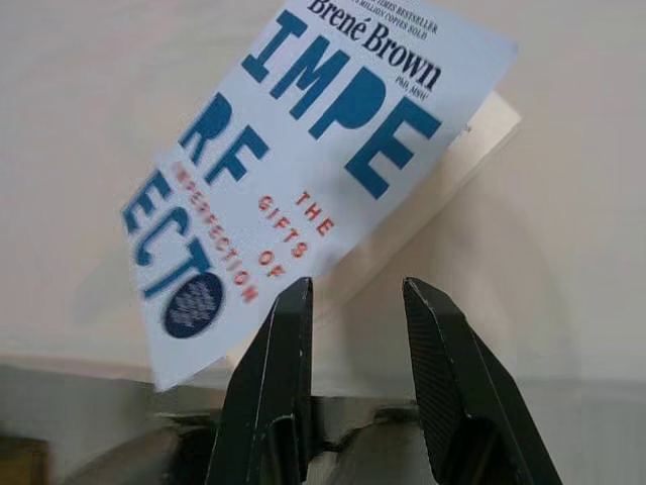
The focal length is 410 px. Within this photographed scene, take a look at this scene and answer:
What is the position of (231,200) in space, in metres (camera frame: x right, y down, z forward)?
(-0.039, -0.016, 0.175)

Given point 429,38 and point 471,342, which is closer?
point 471,342

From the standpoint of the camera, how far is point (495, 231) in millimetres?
162

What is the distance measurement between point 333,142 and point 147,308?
0.112m

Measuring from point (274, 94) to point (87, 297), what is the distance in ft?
0.502

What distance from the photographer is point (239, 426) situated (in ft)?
0.212

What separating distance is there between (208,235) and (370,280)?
72 mm

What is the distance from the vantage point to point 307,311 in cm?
9.2

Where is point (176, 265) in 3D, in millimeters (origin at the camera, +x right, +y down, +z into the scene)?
(-65, 12, 181)

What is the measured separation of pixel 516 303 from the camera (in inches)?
6.11

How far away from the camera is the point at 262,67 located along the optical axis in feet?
0.628

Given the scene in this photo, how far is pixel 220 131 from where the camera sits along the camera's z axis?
191 mm

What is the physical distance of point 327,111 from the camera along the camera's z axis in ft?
0.550

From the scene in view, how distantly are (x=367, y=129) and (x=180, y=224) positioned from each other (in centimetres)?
9.4

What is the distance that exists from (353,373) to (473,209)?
3.19 inches

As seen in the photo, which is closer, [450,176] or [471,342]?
[471,342]

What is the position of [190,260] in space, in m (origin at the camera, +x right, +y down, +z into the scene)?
(-0.058, 0.010, 0.177)

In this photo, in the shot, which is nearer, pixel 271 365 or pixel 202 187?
pixel 271 365

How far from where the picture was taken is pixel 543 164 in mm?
163

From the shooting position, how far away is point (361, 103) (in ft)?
0.533

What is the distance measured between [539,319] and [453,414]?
0.099 metres
